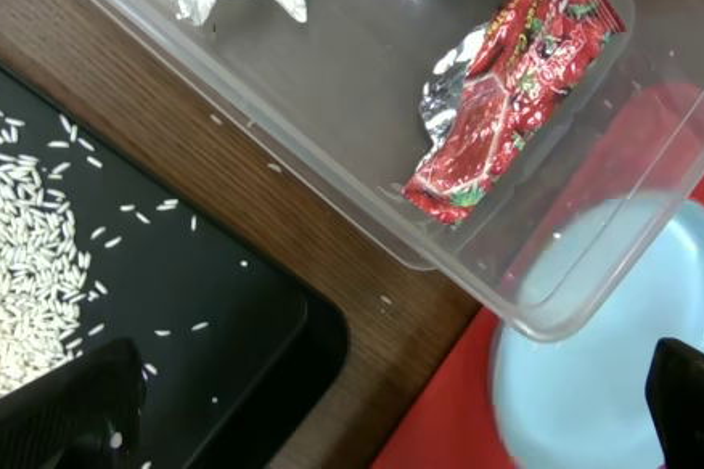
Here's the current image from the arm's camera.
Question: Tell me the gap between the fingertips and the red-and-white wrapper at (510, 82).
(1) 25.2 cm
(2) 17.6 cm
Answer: (2) 17.6 cm

